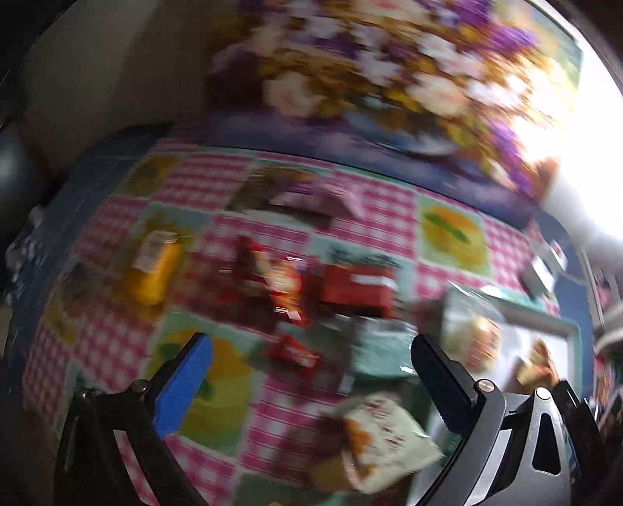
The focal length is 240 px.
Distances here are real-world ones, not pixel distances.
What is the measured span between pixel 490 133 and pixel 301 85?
27.4 centimetres

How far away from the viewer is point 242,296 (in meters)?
0.193

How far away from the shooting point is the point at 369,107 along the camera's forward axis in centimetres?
26.2

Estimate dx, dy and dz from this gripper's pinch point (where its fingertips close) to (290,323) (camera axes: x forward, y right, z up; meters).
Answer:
(0.086, -0.018, -0.017)

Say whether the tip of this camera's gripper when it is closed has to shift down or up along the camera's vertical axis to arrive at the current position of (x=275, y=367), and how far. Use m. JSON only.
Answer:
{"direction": "down", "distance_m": 0.053}

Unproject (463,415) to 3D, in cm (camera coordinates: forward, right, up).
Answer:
(5.7, 5.2, -5.1)

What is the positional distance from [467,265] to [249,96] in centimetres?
38.9

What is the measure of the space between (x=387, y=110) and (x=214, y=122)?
0.903 ft

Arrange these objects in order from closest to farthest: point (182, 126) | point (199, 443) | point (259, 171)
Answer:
point (199, 443) → point (259, 171) → point (182, 126)

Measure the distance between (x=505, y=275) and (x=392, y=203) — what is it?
194 mm

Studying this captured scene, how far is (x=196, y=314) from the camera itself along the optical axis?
0.215 meters

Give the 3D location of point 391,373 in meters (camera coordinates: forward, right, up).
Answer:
(0.171, 0.065, -0.085)

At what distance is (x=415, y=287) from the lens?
23.9cm

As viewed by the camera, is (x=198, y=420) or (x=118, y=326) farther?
(x=118, y=326)

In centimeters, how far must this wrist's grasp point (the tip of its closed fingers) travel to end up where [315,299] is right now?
8.1

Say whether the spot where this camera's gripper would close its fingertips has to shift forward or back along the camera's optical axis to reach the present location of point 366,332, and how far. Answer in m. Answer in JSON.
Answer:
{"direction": "forward", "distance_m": 0.056}

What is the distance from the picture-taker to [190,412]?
16.7cm

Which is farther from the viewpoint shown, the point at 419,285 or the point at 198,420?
the point at 419,285

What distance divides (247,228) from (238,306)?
0.095 metres

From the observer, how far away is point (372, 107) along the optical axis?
0.859ft

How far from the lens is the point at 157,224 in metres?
0.269

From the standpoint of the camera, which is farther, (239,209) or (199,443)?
(239,209)

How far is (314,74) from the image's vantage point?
247 millimetres

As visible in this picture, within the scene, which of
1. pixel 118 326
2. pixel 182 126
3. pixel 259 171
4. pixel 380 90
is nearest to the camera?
pixel 118 326

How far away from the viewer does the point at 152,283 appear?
195 mm

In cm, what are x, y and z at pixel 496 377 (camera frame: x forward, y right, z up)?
(18.3, 20.5, -12.2)

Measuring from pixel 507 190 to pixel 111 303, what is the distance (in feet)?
1.893
